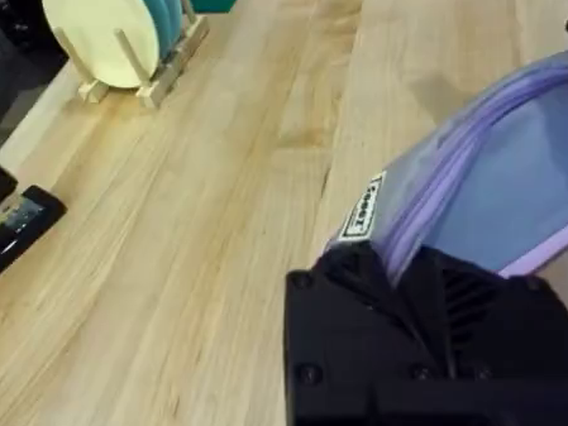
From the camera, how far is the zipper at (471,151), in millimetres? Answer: 198mm
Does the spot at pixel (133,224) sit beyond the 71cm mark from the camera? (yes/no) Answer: no
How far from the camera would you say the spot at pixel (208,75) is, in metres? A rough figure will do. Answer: 0.44m
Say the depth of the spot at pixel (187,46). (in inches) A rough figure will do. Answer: 18in
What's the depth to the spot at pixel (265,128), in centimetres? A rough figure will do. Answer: 38cm
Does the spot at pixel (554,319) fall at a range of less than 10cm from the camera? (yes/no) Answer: no
